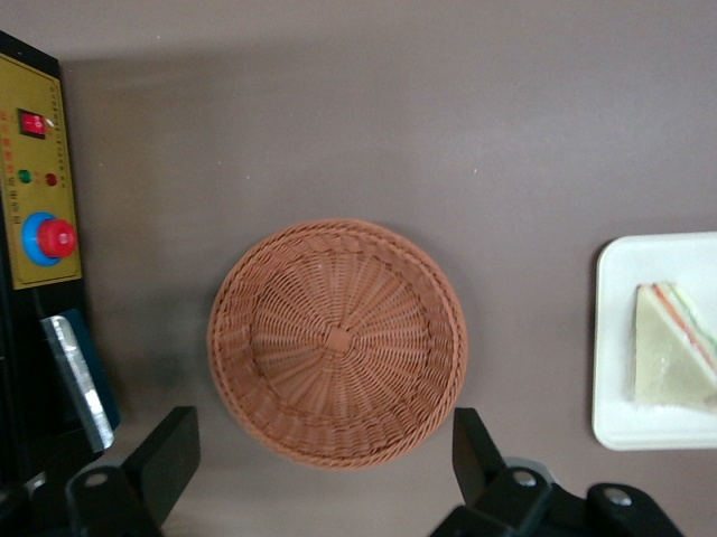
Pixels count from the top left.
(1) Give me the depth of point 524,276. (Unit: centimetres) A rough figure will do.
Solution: 52 cm
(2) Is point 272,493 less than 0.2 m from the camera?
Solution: no
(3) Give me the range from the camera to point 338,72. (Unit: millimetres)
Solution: 493 mm
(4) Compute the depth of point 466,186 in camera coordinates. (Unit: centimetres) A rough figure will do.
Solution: 51 cm
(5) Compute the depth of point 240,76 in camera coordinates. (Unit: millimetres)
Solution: 499 mm
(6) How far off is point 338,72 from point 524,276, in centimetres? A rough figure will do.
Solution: 32 cm
